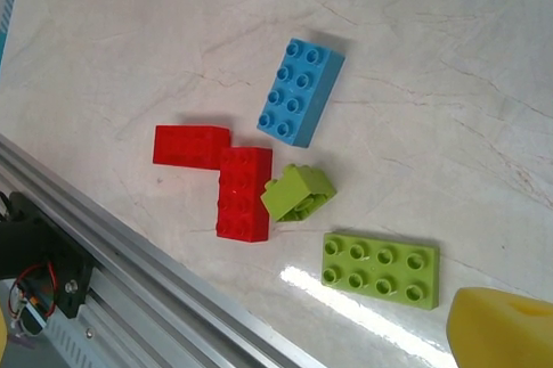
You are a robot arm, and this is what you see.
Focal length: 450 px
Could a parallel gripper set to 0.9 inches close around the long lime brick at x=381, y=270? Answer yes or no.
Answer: No
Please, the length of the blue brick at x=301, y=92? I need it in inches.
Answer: About 2.4 inches
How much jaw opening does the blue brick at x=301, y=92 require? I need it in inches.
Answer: About 1.4 inches
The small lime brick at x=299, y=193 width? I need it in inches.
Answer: About 1.7 inches
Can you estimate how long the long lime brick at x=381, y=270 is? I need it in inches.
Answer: About 2.5 inches
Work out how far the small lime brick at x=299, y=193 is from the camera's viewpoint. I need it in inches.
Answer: About 10.2 inches
